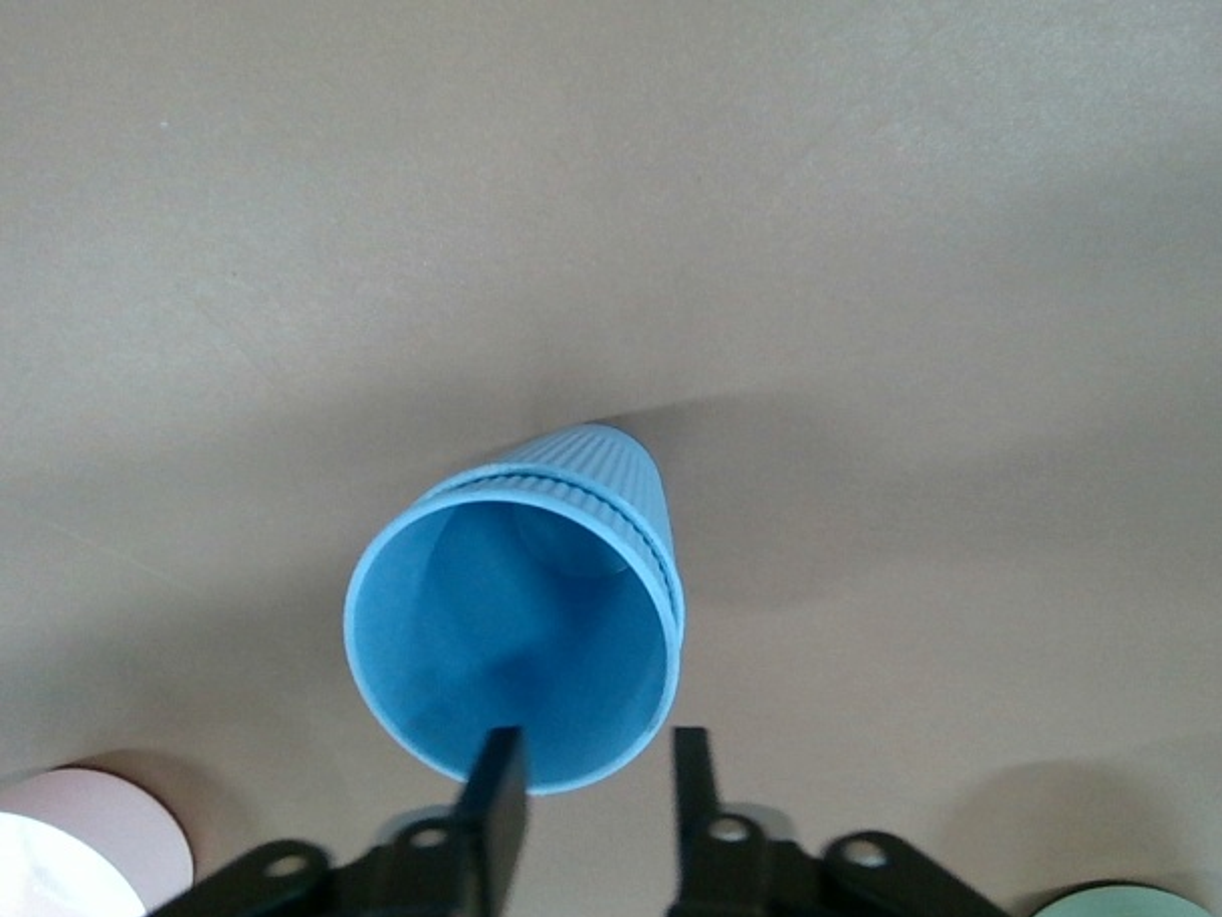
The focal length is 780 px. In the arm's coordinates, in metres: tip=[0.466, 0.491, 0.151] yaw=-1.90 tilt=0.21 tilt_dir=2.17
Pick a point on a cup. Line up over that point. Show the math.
Cup: pixel (519, 598)
Going straight down, the gripper lands at: (608, 728)
Offset right in the picture ≈ -0.043 m
Offset up in the picture ≈ -0.004 m
Picture right, in the arm's axes = (cos(yaw), sin(yaw)) = (cos(-1.90), sin(-1.90)) = (-0.323, -0.946)
Picture up, in the arm's axes = (-sin(yaw), cos(yaw)) = (0.946, -0.323)
Move = offset right · picture right + offset up · picture up = -0.043 · (-0.323, -0.946) + (-0.004) · (0.946, -0.323) = (0.010, 0.042) m
New position = tip + move = (0.466, 0.491) + (0.010, 0.042) = (0.476, 0.533) m
Distance to move = √(0.010² + 0.042²) = 0.043 m
Lined up to begin with (within 0.02 m)? 0.043 ≥ 0.02, so no
